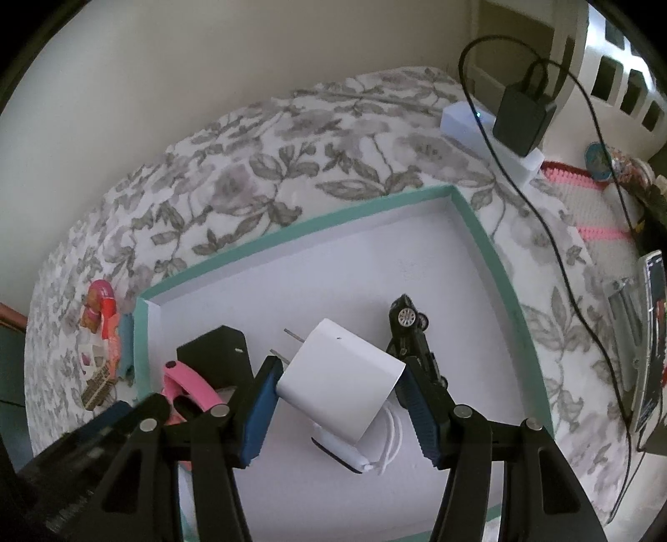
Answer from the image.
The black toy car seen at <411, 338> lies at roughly 13.6 centimetres from the camera.
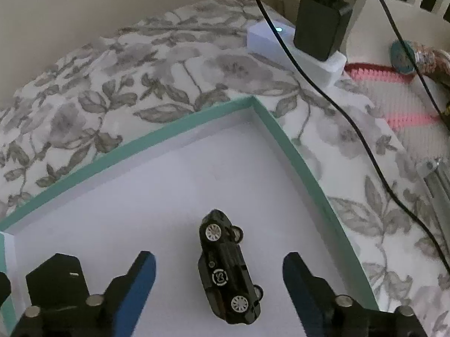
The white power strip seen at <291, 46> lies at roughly 20.2 centimetres from the camera.
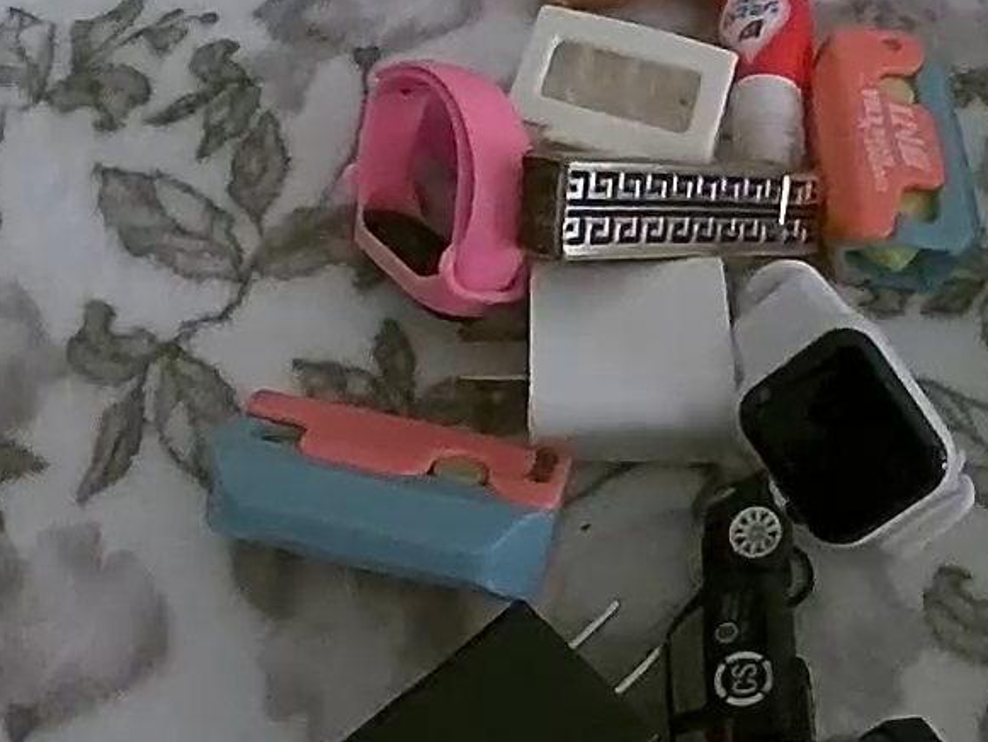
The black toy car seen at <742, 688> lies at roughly 17.2 centimetres from the camera.
